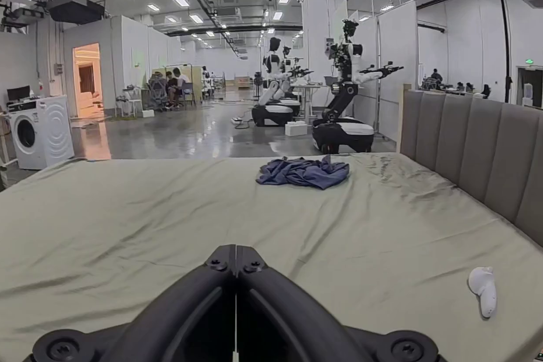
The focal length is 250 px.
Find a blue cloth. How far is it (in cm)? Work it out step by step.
Position in the image: (322, 174)
Endpoints: (258, 176), (349, 171)
Apparent size = sqrt((349 - 258)^2 + (176 - 171)^2) = 91 px
True size ≈ 35.6 cm
Depth = focal length * true size / apparent size = 250 * 35.6 / 91 = 97.8 cm
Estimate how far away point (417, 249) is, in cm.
46.0
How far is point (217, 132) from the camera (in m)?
4.128
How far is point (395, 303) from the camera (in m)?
0.332
